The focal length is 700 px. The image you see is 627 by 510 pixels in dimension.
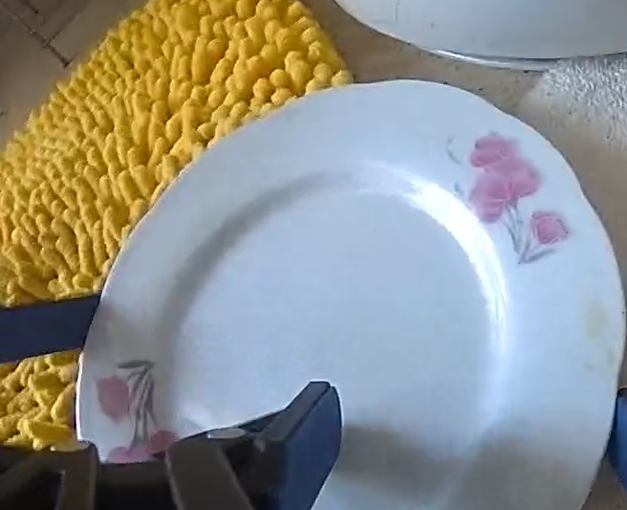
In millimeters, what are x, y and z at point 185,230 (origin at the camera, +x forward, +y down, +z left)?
(217, -7, 39)

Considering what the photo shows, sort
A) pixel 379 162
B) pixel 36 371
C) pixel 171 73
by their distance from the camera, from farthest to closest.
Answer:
pixel 171 73 → pixel 36 371 → pixel 379 162

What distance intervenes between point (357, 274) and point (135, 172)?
0.484 feet

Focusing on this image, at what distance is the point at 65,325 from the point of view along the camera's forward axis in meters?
0.233

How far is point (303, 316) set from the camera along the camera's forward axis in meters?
0.185

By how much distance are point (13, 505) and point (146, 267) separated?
144mm

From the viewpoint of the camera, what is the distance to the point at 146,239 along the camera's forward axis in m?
0.223

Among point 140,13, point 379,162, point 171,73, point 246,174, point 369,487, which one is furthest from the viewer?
point 140,13

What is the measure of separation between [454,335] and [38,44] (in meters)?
0.454

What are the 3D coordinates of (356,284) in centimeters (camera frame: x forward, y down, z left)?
(17.9, 0.7, -1.1)

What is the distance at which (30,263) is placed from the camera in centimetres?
31.2

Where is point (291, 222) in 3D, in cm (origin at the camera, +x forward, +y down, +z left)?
(19.8, -0.9, 0.6)

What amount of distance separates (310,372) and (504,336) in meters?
0.052

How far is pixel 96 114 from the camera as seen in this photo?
0.347 metres

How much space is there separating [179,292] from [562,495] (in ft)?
0.426

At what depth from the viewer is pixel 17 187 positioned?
362mm

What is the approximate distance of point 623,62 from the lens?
19.5 cm

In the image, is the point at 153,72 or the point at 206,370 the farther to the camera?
the point at 153,72

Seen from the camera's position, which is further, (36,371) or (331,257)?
(36,371)

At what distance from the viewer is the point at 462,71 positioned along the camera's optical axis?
9.19 inches

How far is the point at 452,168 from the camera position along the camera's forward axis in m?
0.171

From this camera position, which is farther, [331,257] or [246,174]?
[246,174]

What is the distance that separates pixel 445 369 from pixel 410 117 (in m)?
0.068
